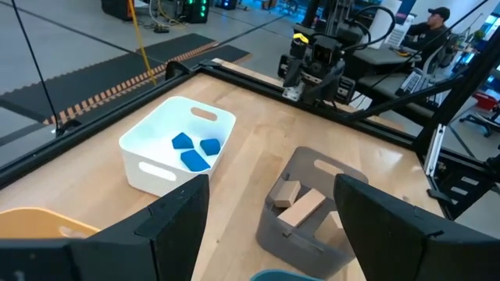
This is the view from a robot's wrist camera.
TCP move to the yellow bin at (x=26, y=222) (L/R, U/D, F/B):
24.7 cm left, 11.4 cm down, 12.1 cm forward
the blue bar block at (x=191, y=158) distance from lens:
46.7 cm
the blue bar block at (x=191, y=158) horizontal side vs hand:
Left
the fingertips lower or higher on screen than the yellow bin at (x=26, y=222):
Higher
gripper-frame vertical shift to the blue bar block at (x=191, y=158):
13.2 cm down
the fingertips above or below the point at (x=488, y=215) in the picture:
Above
